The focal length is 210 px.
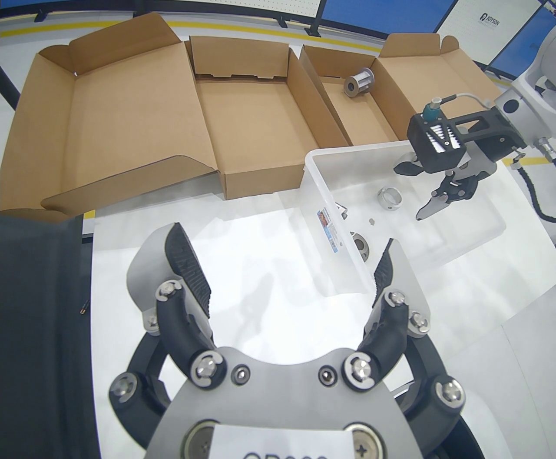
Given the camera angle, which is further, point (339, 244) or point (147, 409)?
point (339, 244)

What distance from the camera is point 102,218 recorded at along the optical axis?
0.924ft

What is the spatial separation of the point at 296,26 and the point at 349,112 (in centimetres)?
175.2

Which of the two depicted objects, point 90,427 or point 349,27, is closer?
point 90,427

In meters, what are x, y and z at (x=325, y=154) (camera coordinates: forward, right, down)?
(0.288, 0.071, -0.107)

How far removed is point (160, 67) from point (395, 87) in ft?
1.622

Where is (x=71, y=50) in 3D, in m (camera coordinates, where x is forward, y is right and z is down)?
(0.322, -0.360, -0.319)

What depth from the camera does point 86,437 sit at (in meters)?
0.193

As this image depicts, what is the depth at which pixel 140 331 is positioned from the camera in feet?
0.784

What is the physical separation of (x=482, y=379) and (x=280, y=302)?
0.349 m

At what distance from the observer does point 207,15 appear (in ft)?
4.522

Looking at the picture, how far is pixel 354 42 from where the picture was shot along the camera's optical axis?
1668 millimetres

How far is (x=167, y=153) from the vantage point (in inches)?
11.02

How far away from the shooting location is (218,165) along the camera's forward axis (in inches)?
13.54

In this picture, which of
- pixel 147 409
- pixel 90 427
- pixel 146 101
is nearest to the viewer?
pixel 147 409

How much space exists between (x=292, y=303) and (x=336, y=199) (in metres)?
0.200

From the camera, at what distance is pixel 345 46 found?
158.5cm

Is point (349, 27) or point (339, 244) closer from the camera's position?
point (339, 244)

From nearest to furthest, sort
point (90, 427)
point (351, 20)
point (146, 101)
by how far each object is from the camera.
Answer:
1. point (90, 427)
2. point (146, 101)
3. point (351, 20)

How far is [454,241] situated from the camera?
0.389 meters

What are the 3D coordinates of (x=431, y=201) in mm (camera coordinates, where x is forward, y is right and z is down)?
(296, 229, -44)

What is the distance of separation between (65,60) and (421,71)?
75.9 cm

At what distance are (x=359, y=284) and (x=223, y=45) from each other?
19.13 inches
